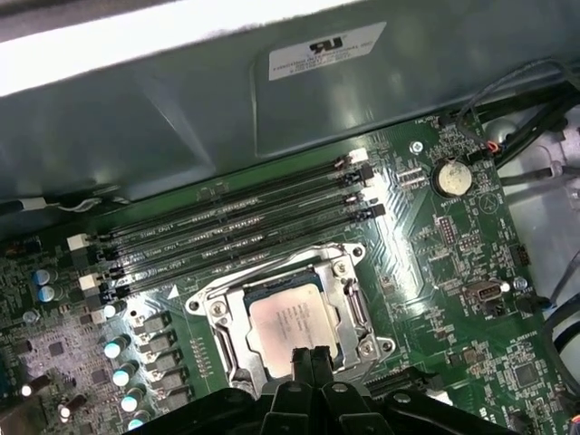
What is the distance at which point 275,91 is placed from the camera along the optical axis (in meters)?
0.11

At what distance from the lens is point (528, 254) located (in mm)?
226

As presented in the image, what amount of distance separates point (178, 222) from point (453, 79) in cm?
15.2

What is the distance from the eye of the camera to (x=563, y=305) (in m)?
0.18

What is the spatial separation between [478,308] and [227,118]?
17.9cm

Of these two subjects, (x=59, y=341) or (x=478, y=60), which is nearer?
(x=478, y=60)

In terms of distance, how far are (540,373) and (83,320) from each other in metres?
0.26

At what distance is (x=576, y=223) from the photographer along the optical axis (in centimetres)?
22.9

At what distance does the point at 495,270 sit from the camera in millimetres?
210

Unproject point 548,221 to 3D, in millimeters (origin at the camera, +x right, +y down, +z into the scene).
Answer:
(167, 0, 229)

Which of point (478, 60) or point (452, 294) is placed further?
point (452, 294)

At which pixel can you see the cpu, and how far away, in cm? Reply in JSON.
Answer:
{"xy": [292, 323], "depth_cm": 19.0}

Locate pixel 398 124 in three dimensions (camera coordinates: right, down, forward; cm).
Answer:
(6.4, -5.6, 20.8)

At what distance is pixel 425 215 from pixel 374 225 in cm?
3.1

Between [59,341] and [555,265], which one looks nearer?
[59,341]

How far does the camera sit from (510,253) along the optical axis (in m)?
0.21

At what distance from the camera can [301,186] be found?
20.0 centimetres

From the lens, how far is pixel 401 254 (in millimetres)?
205
